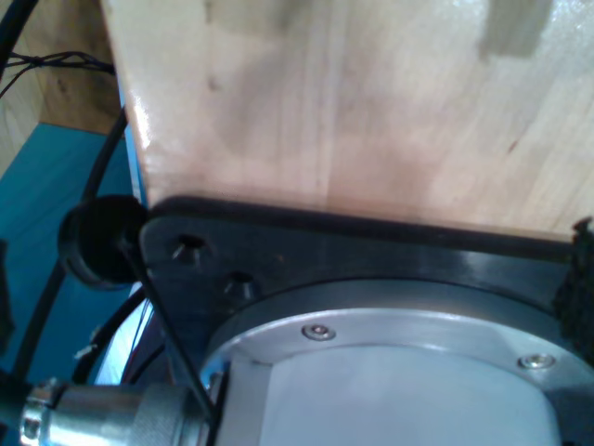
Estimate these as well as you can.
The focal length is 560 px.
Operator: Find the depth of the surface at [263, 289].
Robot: approx. 14.5 centimetres
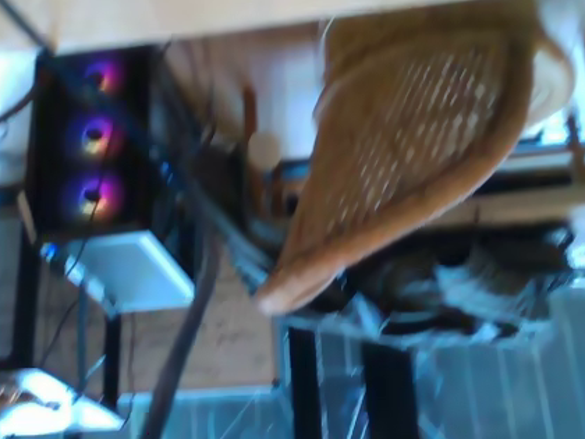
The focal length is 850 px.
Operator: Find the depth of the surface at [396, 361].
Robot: approx. 225.0 centimetres
